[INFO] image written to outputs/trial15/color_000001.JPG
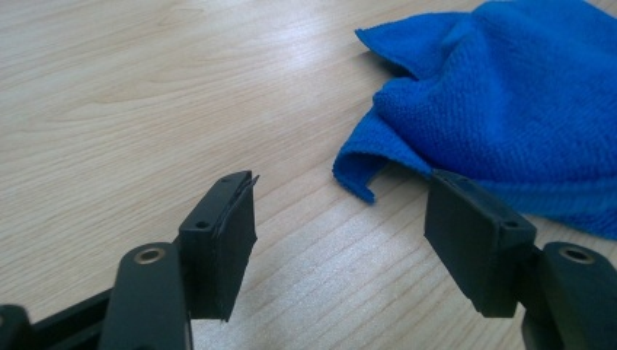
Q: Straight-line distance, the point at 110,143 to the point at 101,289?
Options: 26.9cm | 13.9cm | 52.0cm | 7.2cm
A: 7.2cm
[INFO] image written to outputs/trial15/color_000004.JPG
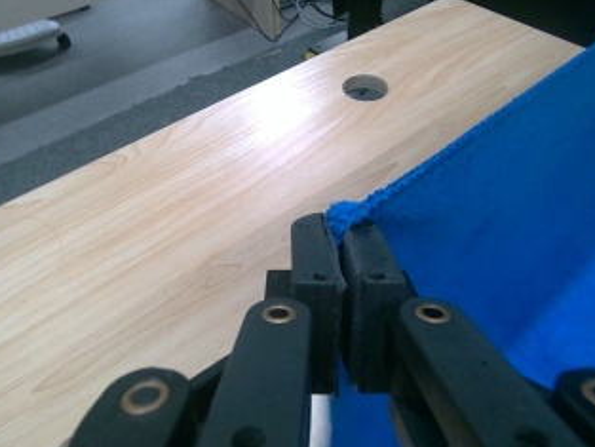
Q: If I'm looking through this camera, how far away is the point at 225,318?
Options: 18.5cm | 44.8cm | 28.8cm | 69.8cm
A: 28.8cm
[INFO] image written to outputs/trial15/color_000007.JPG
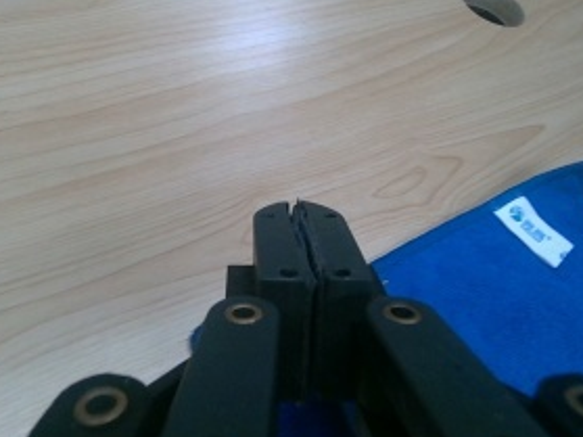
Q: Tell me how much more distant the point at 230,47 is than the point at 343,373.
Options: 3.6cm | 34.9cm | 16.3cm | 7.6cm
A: 16.3cm
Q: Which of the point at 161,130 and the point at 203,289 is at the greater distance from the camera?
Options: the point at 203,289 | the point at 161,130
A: the point at 161,130
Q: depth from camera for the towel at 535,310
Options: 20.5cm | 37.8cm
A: 20.5cm
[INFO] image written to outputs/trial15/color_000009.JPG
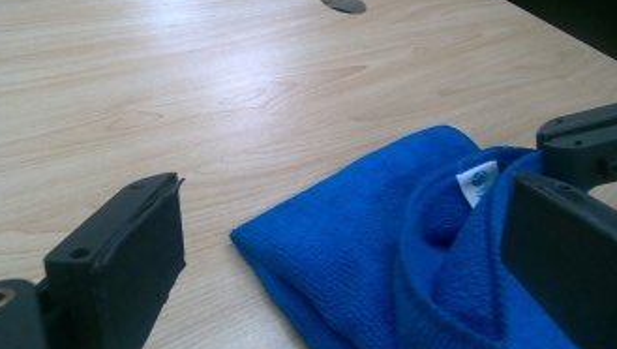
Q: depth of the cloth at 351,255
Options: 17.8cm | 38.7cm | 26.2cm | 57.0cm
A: 17.8cm
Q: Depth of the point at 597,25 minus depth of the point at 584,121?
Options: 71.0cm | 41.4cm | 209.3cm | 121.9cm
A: 71.0cm
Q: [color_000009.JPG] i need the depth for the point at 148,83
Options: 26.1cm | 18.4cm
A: 26.1cm
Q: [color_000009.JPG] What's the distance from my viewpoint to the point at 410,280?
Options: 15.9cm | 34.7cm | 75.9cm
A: 15.9cm
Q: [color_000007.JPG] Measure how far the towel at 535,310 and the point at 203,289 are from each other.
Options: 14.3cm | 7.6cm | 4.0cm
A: 14.3cm
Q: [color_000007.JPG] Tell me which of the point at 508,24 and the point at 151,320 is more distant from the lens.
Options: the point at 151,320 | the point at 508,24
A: the point at 508,24
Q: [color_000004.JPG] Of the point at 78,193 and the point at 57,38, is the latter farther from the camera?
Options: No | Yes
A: Yes
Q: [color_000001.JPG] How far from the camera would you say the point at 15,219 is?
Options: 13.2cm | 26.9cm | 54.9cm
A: 13.2cm
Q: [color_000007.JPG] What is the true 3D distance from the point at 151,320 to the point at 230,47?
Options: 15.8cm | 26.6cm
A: 15.8cm
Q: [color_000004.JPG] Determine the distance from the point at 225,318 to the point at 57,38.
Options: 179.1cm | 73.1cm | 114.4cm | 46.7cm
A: 179.1cm
